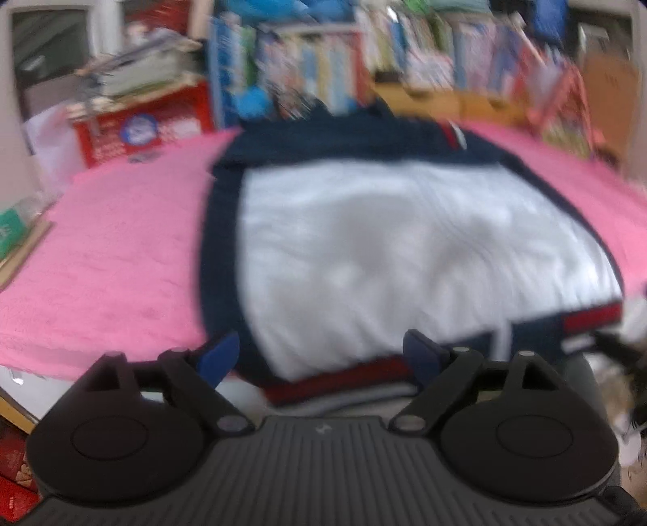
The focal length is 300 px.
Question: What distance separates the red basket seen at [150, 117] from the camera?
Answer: 549 millimetres

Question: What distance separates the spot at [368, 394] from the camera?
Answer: 197 millimetres

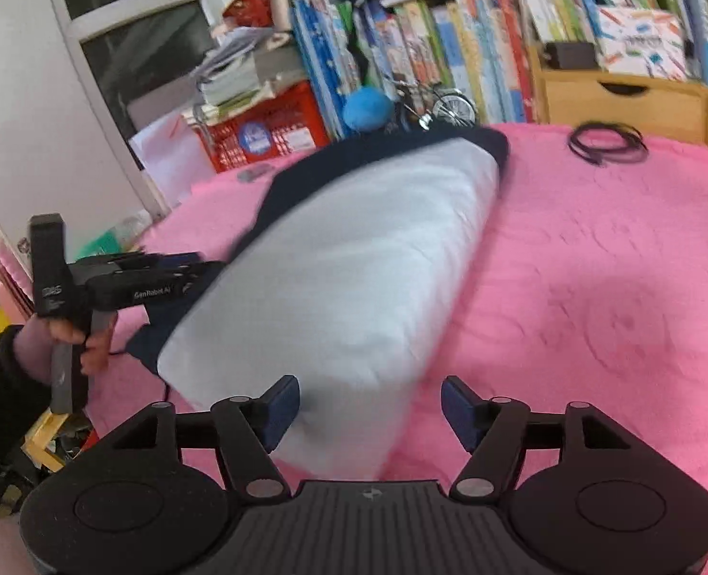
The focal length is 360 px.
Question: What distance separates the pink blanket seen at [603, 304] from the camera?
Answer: 186 millimetres

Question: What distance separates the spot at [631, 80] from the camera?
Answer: 293 millimetres

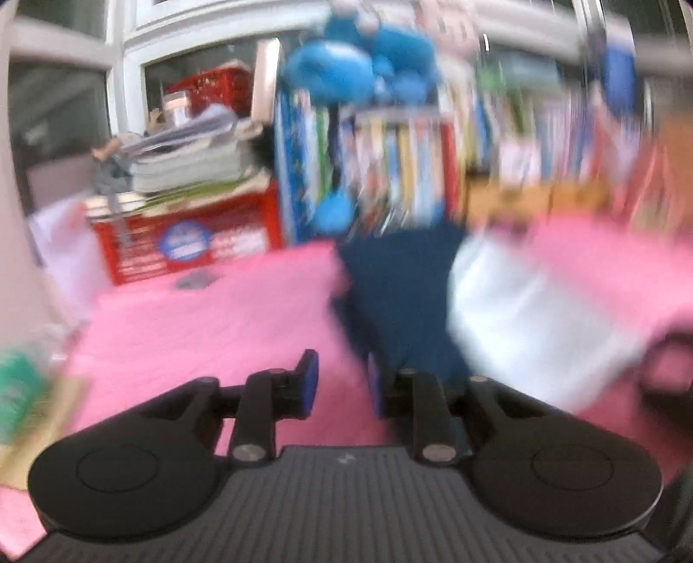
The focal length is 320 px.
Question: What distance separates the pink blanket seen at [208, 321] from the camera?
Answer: 392 millimetres

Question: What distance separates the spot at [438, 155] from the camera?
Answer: 602 millimetres

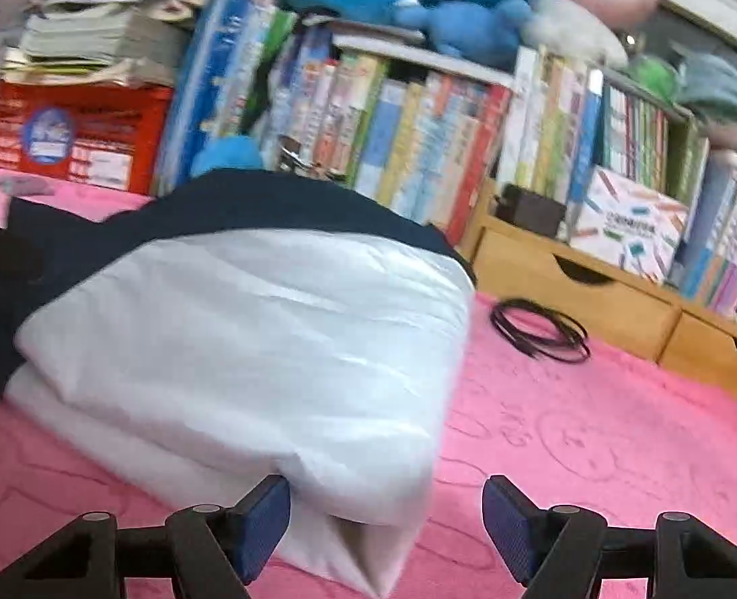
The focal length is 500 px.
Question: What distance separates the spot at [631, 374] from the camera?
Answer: 455 millimetres

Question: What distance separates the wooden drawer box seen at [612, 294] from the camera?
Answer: 494 millimetres

